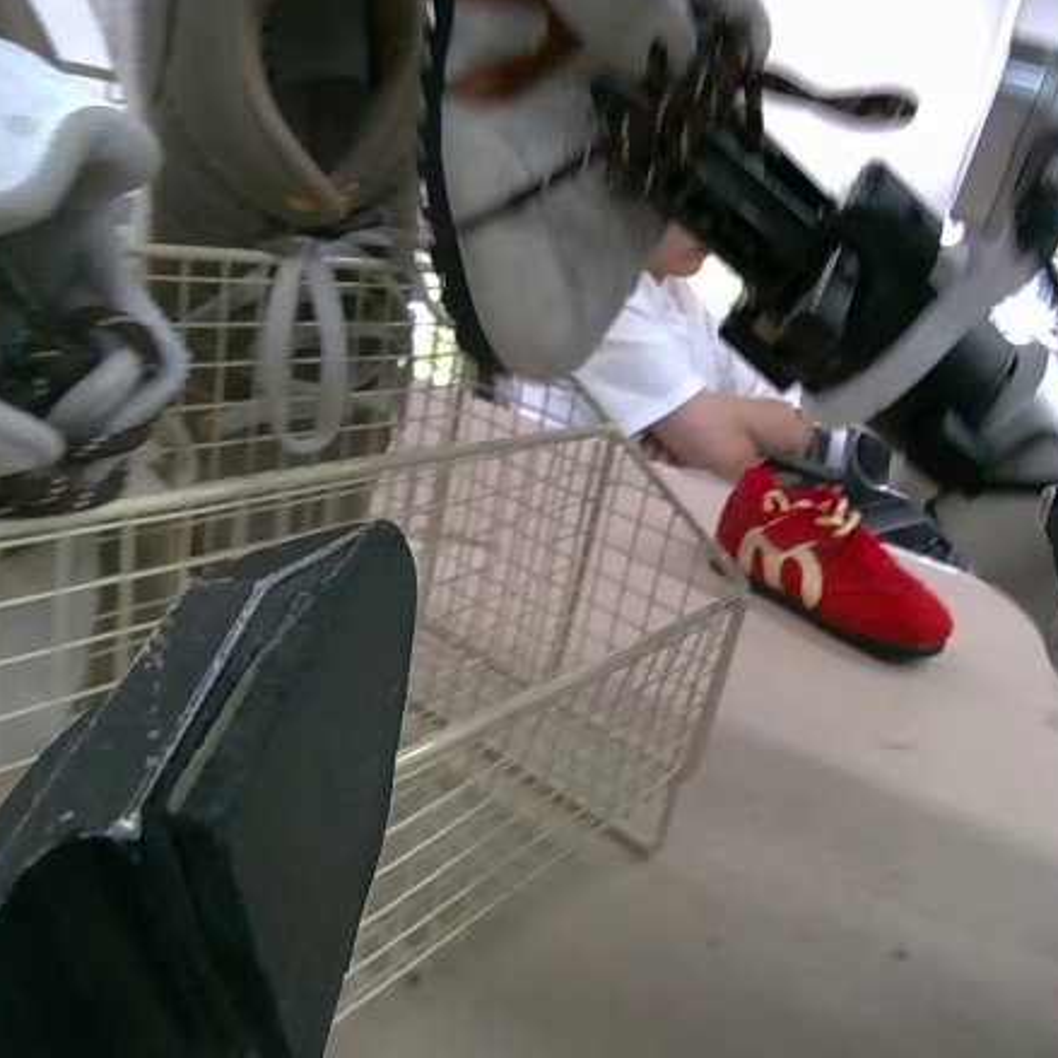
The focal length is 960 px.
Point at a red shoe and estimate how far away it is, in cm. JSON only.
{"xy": [798, 541], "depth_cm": 58.0}
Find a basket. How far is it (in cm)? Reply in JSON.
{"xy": [54, 594], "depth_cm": 17.7}
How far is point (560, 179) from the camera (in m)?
0.245
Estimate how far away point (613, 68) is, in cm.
23.9
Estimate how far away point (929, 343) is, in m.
0.255
